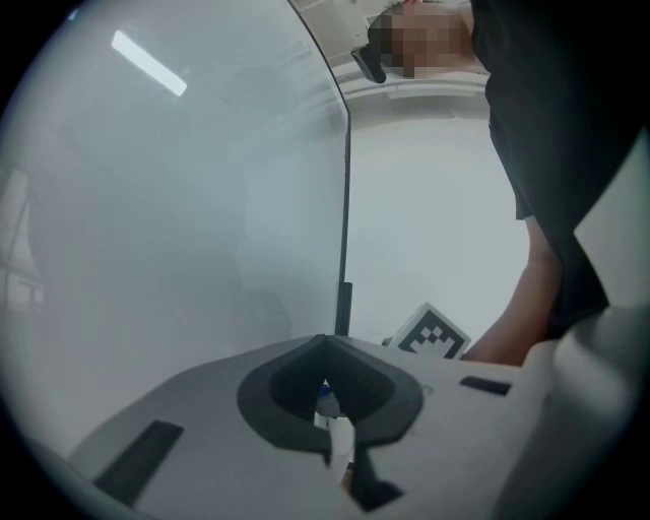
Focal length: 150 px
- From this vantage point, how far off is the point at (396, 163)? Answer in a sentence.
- It's 923 mm away.
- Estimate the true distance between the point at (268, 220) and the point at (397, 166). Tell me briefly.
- Around 1143 mm.
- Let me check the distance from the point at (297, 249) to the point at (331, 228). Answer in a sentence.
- That's roughly 108 mm.
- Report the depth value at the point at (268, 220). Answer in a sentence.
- The point at (268, 220) sits about 136 mm away.
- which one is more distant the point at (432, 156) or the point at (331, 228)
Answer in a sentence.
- The point at (432, 156) sits farther back.
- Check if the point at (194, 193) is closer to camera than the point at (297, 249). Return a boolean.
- true
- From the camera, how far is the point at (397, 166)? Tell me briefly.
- 915 mm from the camera.
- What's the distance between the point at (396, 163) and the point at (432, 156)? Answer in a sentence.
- It's about 271 mm.
